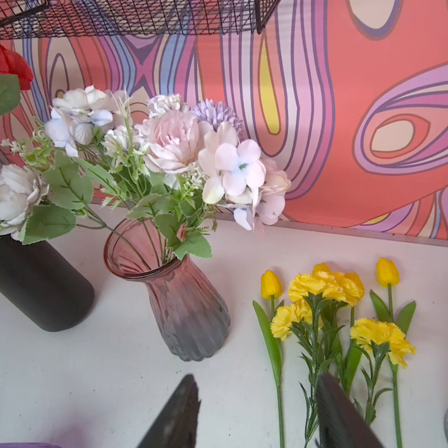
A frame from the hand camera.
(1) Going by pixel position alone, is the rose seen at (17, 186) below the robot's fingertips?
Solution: No.
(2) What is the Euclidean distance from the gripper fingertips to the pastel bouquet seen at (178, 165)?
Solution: Approximately 17.6cm.
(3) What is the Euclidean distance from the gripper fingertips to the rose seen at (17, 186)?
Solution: Approximately 28.1cm.
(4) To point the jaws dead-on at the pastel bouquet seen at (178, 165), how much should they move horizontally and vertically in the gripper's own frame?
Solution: 6.4cm to the left, 3.1cm up.
